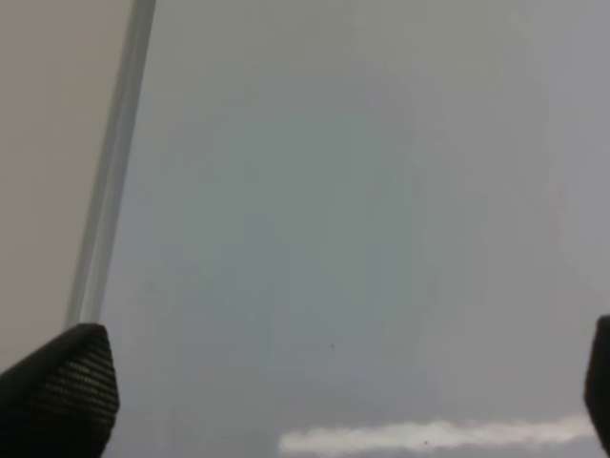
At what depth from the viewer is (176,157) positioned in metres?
0.45

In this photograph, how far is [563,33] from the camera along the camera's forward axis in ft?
1.56

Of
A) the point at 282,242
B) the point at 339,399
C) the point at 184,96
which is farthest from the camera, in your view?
the point at 184,96

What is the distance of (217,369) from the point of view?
1.163 feet

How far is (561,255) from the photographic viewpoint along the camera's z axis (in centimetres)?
38.8

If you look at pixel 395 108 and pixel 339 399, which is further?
pixel 395 108

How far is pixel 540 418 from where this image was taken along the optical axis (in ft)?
1.09

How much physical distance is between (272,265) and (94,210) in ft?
0.47

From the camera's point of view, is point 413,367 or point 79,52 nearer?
point 413,367

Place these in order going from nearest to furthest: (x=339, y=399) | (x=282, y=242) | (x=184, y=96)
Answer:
(x=339, y=399) → (x=282, y=242) → (x=184, y=96)

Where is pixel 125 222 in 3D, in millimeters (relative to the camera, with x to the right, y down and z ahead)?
(-130, -2, 423)

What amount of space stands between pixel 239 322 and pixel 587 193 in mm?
256

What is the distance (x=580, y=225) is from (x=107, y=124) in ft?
1.21

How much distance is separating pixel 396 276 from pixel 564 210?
4.96 inches

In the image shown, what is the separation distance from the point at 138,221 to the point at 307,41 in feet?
0.69

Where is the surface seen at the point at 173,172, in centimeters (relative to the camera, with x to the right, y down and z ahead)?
(-9.9, -4.1, 44.3)

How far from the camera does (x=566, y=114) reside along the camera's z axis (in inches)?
17.20

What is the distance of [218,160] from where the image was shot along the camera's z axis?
1.461 ft

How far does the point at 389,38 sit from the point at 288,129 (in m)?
0.12

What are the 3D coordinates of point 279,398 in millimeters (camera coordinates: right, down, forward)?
(-14, 102, 343)

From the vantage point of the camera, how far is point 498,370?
35.1cm

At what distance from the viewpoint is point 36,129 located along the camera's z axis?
46.8cm

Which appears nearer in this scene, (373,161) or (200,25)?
(373,161)
